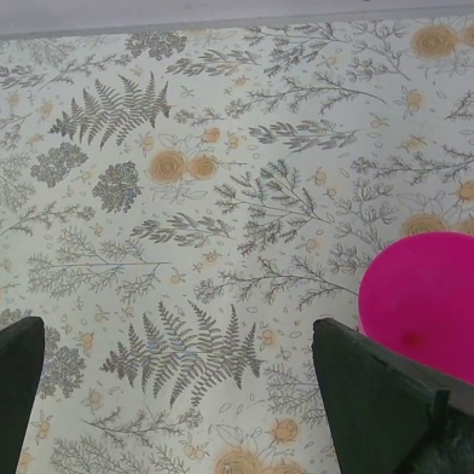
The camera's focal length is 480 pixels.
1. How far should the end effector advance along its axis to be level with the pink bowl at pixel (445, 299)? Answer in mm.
66
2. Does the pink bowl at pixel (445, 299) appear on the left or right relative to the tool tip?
right
